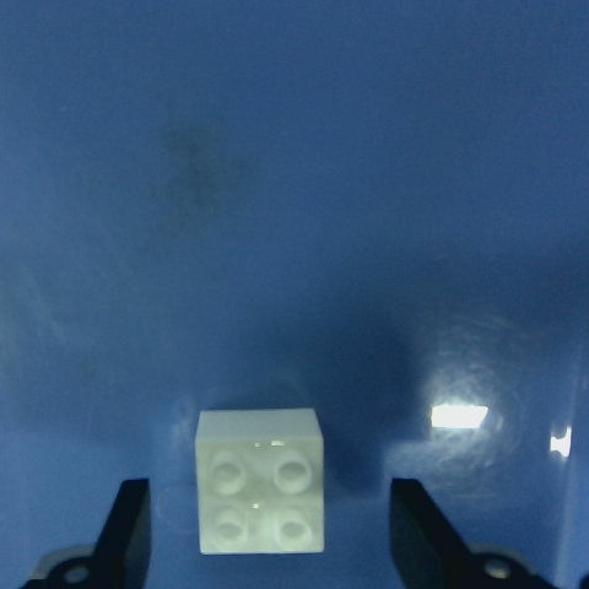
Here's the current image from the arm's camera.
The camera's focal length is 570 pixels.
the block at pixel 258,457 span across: 3.3 cm
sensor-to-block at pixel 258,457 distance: 15.0 cm
